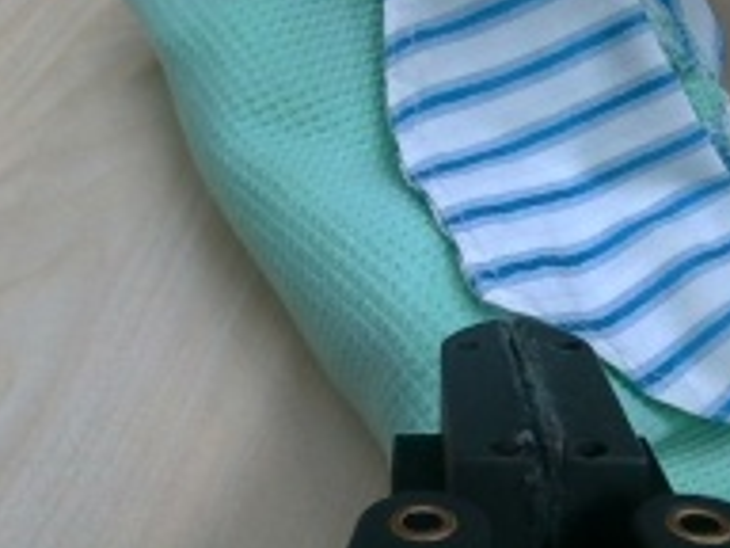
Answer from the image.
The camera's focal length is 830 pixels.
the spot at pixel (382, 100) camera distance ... 16.7 cm
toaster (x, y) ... Not in the image
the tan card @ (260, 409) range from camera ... Tan card not found
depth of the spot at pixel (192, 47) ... 17.0 cm
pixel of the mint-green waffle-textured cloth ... (336, 241)
